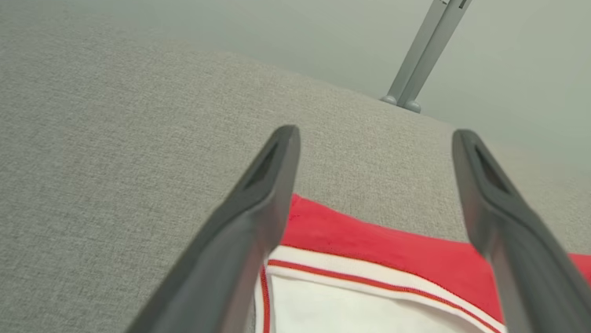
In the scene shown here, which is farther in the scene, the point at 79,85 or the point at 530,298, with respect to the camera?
the point at 79,85

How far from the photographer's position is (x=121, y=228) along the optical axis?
0.24 meters

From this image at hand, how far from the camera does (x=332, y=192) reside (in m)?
0.31

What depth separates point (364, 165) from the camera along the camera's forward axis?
342 mm

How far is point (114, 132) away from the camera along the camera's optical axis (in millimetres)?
293

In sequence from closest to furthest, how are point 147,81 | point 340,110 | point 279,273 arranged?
point 279,273, point 147,81, point 340,110

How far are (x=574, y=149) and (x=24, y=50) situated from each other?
1.03 metres

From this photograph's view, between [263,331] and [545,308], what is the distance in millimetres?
181

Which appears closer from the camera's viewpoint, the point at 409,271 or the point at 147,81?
the point at 409,271

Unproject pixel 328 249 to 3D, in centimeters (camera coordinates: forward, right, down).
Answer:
(25.7, 2.2, 5.3)

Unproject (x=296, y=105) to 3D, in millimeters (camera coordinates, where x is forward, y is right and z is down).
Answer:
(390, 1, -62)

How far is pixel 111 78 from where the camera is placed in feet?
1.11

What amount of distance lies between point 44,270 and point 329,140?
8.69 inches

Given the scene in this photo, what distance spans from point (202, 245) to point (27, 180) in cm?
22.4

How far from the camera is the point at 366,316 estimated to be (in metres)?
0.24

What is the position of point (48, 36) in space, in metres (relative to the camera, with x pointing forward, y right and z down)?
(0.363, -0.217, -0.116)

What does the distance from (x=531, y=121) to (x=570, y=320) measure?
2.957ft

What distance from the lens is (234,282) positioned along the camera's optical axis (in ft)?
0.23

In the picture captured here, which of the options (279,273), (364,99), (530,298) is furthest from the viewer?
(364,99)

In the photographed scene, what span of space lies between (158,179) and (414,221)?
19.1 centimetres

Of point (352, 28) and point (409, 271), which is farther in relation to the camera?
point (352, 28)

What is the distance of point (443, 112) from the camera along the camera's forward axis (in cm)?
79.8

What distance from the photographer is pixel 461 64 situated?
0.72 meters
